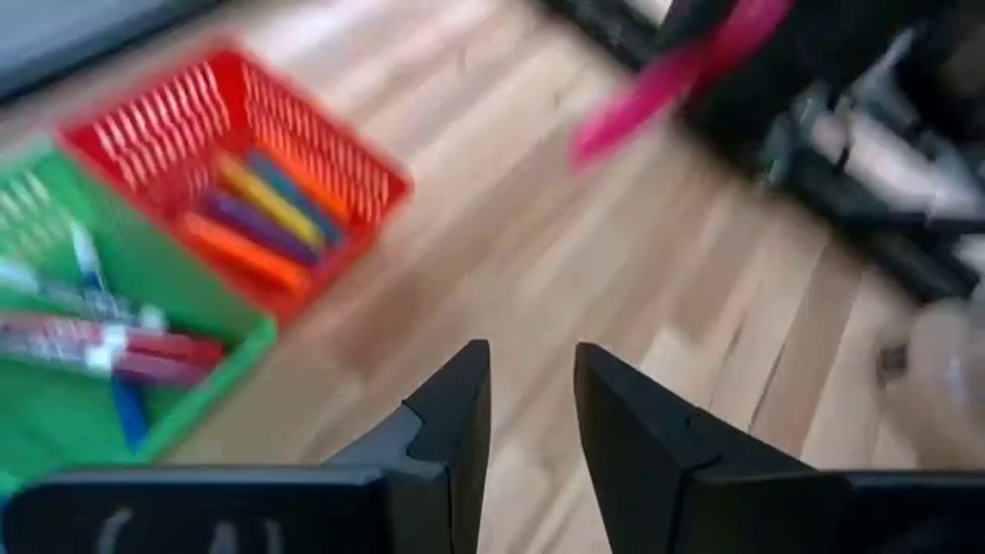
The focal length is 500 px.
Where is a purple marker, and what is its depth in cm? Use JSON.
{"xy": [227, 208], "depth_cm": 30.6}
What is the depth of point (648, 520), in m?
0.07
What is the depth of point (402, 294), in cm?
32.7
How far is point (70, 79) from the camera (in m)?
0.32
